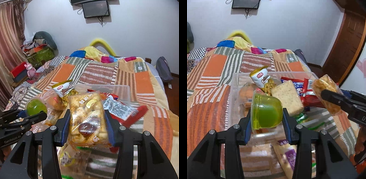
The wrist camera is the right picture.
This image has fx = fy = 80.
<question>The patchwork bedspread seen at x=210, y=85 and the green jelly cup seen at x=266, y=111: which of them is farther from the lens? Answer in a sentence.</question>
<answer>Comparing the green jelly cup seen at x=266, y=111 and the patchwork bedspread seen at x=210, y=85, the more distant object is the patchwork bedspread.</answer>
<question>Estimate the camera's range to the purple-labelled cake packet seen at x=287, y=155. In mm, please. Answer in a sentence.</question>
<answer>The purple-labelled cake packet seen at x=287, y=155 lies at roughly 125 millimetres from the camera.</answer>
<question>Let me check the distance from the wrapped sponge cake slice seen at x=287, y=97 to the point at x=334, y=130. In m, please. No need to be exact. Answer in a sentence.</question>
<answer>The direct distance between the wrapped sponge cake slice seen at x=287, y=97 and the point at x=334, y=130 works out to 0.20 metres.</answer>
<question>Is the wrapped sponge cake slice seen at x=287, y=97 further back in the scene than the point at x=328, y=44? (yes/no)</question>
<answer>No</answer>
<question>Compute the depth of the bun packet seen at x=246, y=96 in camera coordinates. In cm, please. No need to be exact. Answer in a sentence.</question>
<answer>The distance from the camera to the bun packet seen at x=246, y=96 is 16 centimetres.</answer>
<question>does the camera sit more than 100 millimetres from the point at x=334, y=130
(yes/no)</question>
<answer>Yes</answer>
